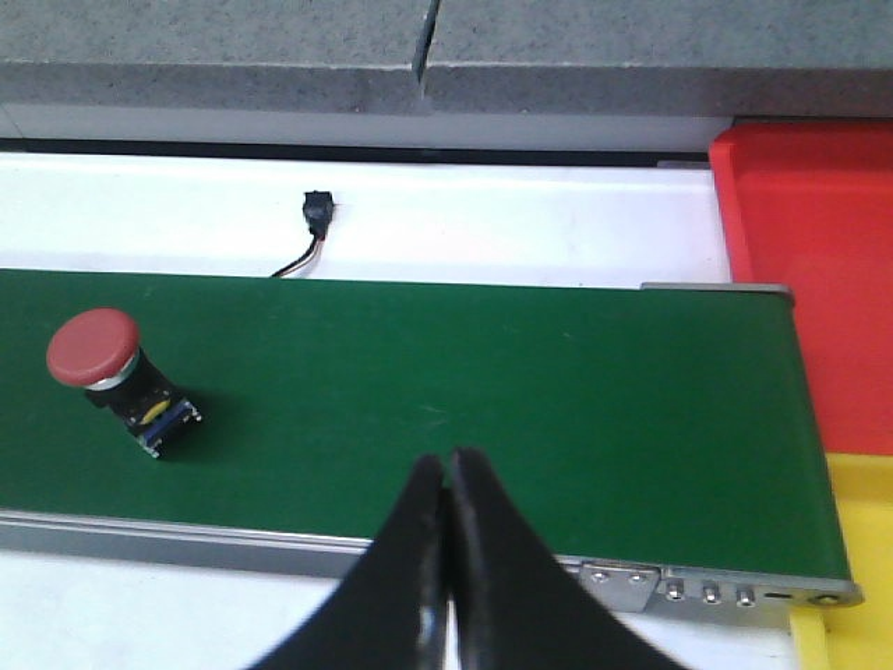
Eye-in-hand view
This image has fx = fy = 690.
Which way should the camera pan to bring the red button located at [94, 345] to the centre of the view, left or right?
left

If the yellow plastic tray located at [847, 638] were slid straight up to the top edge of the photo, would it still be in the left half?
no

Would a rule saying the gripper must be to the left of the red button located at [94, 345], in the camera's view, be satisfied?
no

